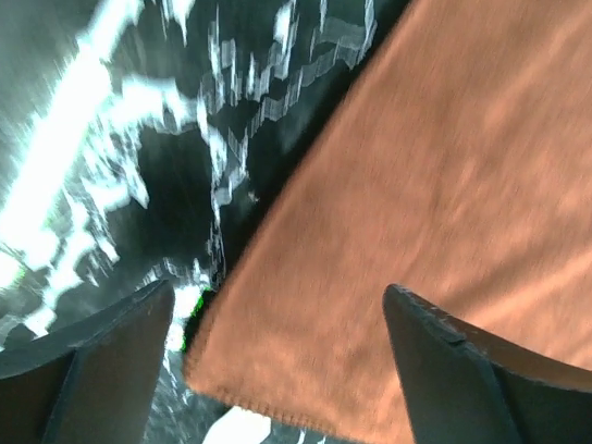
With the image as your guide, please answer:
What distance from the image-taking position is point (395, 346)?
0.14 m

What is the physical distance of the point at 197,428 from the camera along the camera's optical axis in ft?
0.63

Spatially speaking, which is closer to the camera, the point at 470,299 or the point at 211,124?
the point at 211,124

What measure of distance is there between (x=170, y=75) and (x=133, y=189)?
0.04 meters

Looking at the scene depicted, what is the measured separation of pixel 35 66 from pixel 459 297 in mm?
201

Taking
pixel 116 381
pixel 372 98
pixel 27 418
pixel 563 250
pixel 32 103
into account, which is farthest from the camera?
pixel 563 250

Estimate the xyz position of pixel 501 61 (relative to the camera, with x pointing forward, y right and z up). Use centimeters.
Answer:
(18.3, 8.6, 6.8)

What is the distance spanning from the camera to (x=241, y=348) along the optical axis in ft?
0.60

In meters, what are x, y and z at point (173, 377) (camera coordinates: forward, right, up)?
(0.181, -0.053, -0.068)

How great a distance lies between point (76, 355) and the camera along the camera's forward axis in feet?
0.26

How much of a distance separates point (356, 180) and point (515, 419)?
120 mm

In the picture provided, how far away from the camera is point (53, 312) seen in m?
0.16

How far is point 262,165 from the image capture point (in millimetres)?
167

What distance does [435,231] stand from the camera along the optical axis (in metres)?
0.20

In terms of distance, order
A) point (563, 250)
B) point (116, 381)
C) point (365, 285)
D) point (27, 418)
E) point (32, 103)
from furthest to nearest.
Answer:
point (563, 250) → point (365, 285) → point (32, 103) → point (116, 381) → point (27, 418)

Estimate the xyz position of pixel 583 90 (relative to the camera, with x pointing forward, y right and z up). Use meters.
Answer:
(0.198, 0.131, 0.060)

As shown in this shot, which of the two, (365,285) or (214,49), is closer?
(214,49)

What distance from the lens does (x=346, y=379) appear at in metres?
0.20

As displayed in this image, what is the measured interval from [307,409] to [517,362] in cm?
14.4

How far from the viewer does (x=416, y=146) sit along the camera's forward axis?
0.18m

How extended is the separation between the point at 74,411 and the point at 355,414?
0.542 ft

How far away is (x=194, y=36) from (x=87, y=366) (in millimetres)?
115
